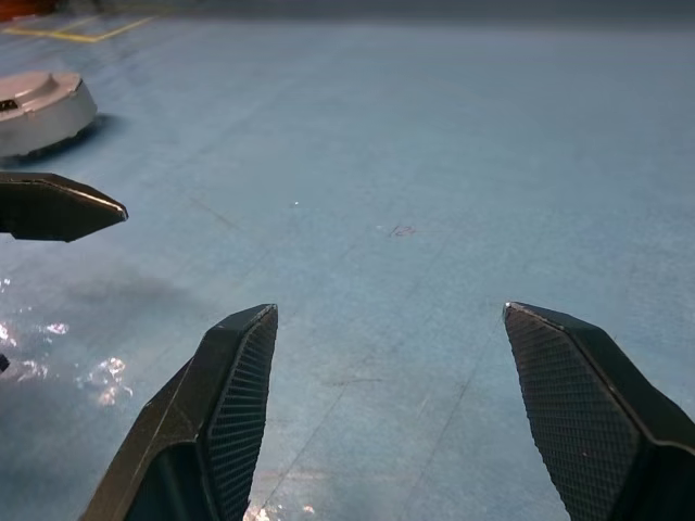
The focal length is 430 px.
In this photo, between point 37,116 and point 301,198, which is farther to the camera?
point 37,116

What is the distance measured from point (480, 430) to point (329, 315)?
3.40 inches

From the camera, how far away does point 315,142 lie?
0.346 metres

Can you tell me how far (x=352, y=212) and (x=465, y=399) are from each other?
0.139m

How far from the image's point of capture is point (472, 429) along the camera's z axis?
0.157 m

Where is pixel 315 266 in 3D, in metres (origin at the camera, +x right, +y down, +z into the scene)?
(-0.015, 0.003, 0.238)

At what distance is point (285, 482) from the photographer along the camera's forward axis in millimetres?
155

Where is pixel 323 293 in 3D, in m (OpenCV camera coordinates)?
(-0.010, 0.016, 0.222)

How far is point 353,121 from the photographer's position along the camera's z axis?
0.364 metres

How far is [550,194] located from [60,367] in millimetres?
286

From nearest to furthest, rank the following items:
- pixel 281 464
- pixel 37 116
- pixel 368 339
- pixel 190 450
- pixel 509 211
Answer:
pixel 190 450, pixel 281 464, pixel 368 339, pixel 509 211, pixel 37 116

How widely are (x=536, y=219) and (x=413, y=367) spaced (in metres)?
0.118

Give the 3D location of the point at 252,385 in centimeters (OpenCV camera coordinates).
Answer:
(-1.7, 2.3, 8.0)

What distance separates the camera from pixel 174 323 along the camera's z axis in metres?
0.224

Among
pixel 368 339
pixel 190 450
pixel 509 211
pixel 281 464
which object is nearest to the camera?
pixel 190 450

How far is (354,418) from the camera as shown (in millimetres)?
169

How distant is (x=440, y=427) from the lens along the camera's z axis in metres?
0.161

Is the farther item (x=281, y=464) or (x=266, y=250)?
(x=266, y=250)

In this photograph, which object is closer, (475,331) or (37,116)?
(475,331)

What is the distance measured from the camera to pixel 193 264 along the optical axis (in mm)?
258

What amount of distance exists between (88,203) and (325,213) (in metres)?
0.138

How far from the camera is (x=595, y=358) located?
2.81 inches

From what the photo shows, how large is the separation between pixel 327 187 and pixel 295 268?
0.079 m
